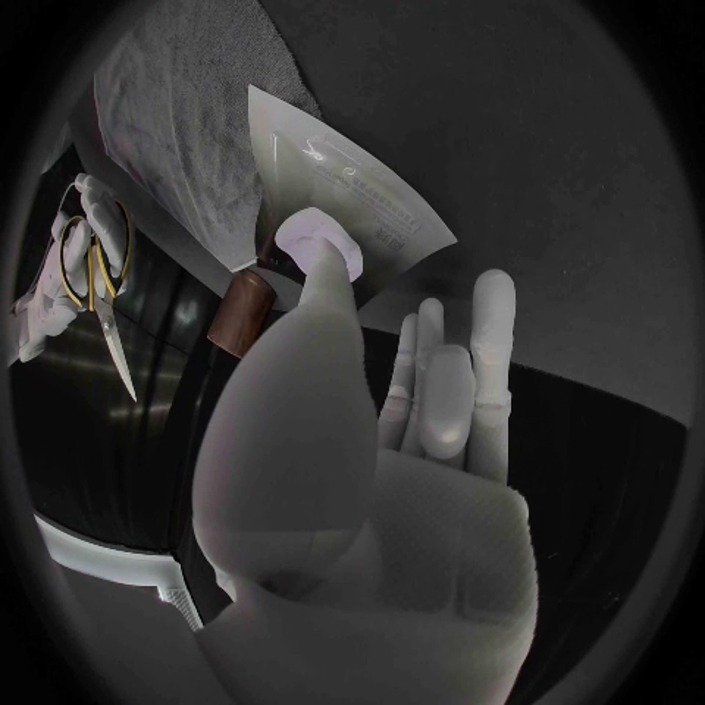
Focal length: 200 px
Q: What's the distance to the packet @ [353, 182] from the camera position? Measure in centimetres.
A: 9.9 cm
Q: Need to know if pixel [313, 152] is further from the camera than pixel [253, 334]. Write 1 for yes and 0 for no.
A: 0
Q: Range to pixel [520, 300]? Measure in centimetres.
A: 11.4 cm
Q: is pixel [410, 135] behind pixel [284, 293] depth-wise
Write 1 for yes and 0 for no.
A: 0
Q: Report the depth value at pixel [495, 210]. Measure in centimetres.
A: 7.8 cm
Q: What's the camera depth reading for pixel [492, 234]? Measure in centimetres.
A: 9.0 cm
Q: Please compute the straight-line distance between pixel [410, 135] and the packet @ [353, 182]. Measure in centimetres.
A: 4.1 cm
